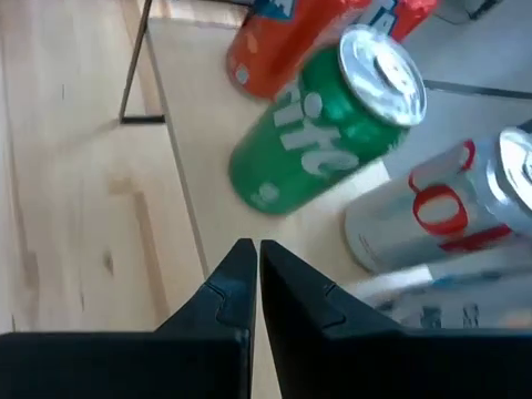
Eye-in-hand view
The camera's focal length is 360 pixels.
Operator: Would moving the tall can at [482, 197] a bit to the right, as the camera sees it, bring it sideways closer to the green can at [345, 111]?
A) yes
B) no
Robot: B
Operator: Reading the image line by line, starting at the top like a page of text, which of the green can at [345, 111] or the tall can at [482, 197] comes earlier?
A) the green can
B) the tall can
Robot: A
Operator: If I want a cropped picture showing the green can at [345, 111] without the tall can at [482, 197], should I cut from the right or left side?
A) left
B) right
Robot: B
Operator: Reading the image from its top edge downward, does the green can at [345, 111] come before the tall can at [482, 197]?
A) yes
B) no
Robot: A
